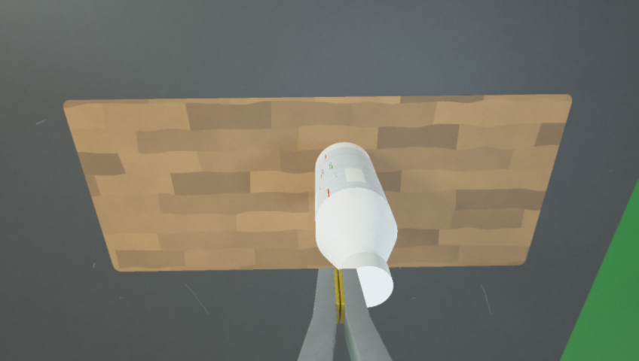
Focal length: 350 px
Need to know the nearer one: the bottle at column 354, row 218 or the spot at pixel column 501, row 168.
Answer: The bottle at column 354, row 218.
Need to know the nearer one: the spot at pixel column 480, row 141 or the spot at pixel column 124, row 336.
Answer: The spot at pixel column 480, row 141.
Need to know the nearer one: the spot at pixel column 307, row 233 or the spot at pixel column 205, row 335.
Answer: The spot at pixel column 307, row 233.
